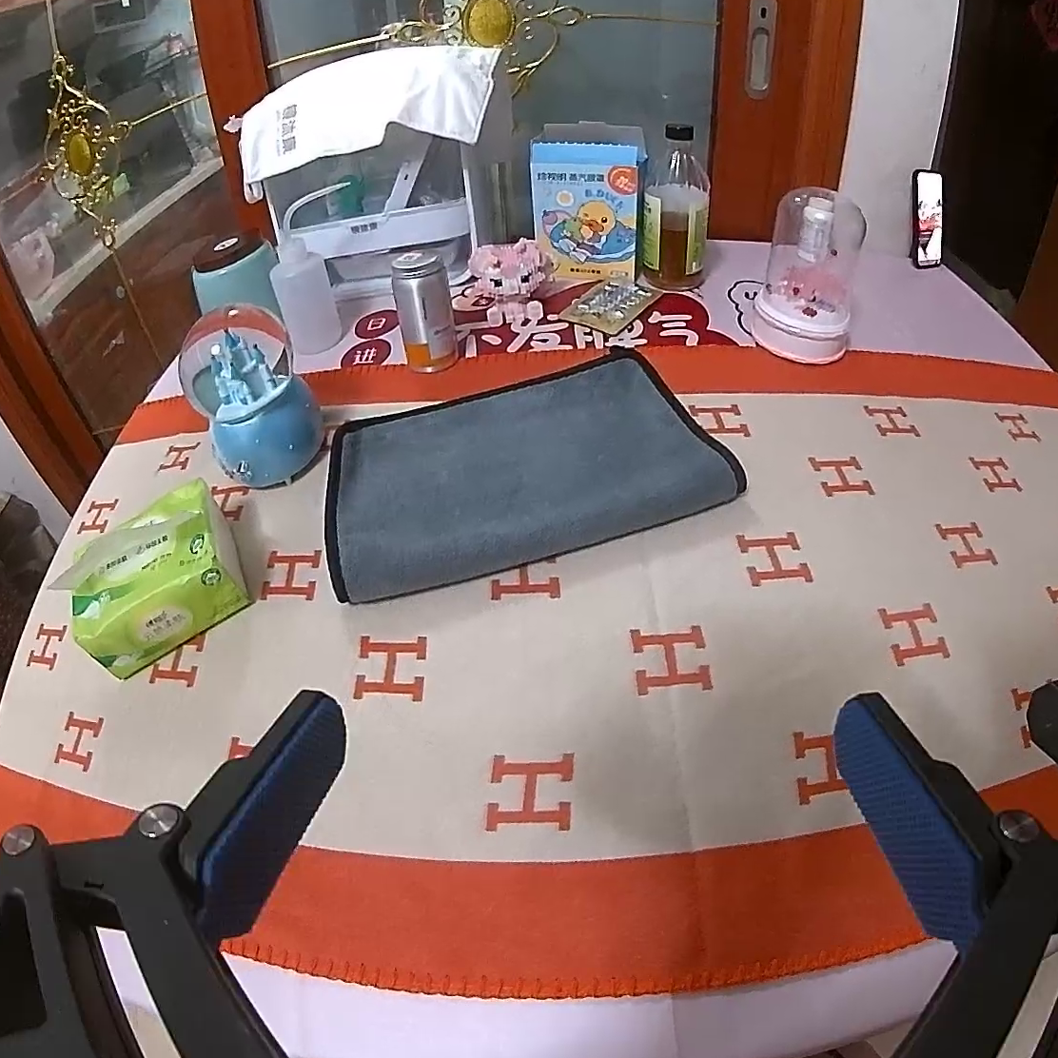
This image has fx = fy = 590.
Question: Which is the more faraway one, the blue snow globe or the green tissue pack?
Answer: blue snow globe

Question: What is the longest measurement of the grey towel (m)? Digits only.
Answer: 0.30

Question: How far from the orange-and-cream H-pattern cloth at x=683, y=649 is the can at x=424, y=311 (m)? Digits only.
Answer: 0.37

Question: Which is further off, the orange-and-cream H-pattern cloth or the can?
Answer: can

